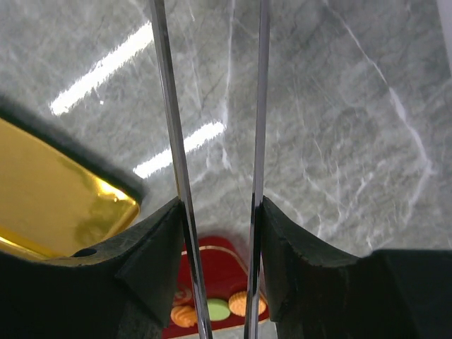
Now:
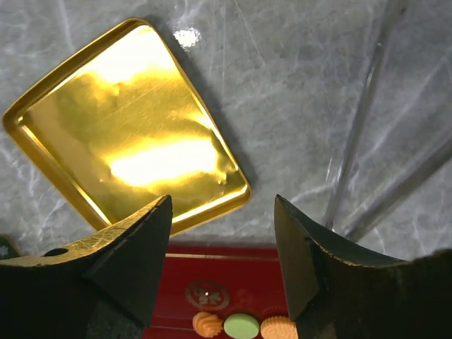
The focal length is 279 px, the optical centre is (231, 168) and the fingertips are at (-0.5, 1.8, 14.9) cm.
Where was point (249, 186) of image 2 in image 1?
[136, 200]
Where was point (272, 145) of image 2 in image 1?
[134, 154]
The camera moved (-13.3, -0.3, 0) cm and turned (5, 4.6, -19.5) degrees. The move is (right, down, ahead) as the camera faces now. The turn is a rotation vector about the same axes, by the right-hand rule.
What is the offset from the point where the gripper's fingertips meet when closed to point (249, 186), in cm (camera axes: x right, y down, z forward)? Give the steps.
In image 1: (136, 200)
Lens distortion: small
Corrected for the turn = (136, 200) rotated by (-5, -4.6, 19.5) degrees = (100, 187)
Shift in x = 100 - 249 = -149 px
Pixels from centre = 100 - 231 = -131 px
Depth = (focal length × move right - pixels from centre × move ahead) / shift = (279 × (-13.3) - (-131) × 0) / (-149) = (-3710.7 - 0) / (-149) = -3710.7 / (-149) = 24.9 cm
Right of the camera = (x - centre x) × depth / focal length = (249 - 231) × 24.9 / 279 = 1.6 cm
Down from the camera = (y - centre y) × depth / focal length = (186 - 168) × 24.9 / 279 = 1.6 cm
From the fingertips = (right, down, depth) - fingertips = (1.6, 1.6, 24.9) - (-0.5, 1.8, 14.9) = (2.1, -0.2, 10.0) cm
If I closed now, would that point be between the fingertips? no
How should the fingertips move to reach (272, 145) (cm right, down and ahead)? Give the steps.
In image 1: (134, 154)
Lens distortion: small
Corrected for the turn = (134, 154) rotated by (-5, -4.6, 19.5) degrees = (116, 142)
Shift in x = 116 - 272 = -156 px
Pixels from centre = 116 - 231 = -115 px
Depth = (focal length × move right - pixels from centre × move ahead) / shift = (279 × (-13.3) - (-115) × 0) / (-156) = (-3710.7 - 0) / (-156) = -3710.7 / (-156) = 23.8 cm
Right of the camera = (x - centre x) × depth / focal length = (272 - 231) × 23.8 / 279 = 3.5 cm
Down from the camera = (y - centre y) × depth / focal length = (145 - 168) × 23.8 / 279 = -2.0 cm
From the fingertips = (right, down, depth) - fingertips = (3.5, -2.0, 23.8) - (-0.5, 1.8, 14.9) = (4.0, -3.8, 8.9) cm
If I closed now, would that point be between the fingertips? no
